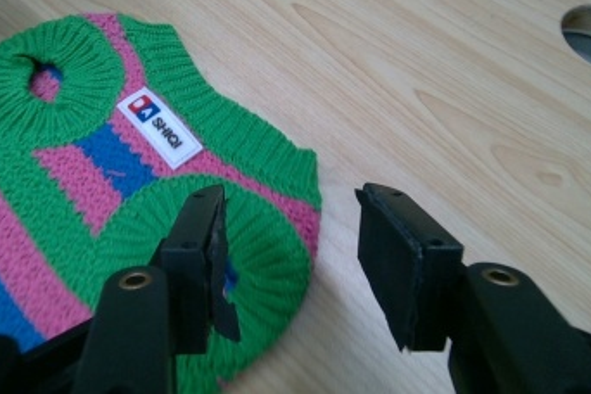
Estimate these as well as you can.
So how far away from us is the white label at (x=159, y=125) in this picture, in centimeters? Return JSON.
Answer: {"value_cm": 14.6}
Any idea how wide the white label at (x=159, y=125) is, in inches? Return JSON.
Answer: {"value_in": 0.6}
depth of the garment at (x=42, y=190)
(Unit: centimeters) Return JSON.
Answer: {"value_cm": 13.4}
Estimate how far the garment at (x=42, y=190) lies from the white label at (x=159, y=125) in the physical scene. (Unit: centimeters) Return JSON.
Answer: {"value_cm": 4.8}
